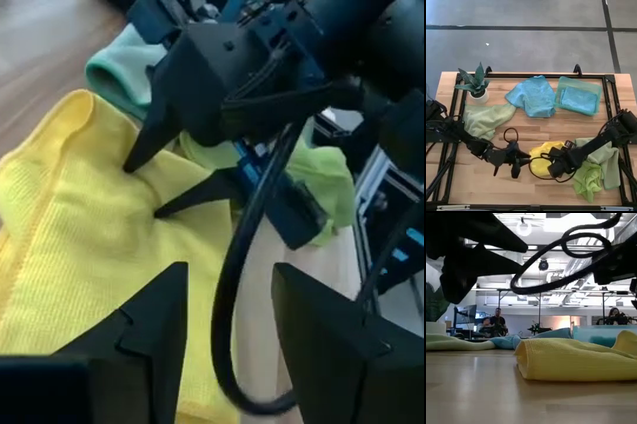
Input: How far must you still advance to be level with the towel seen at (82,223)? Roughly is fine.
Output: 118 mm
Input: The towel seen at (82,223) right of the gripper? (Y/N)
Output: N
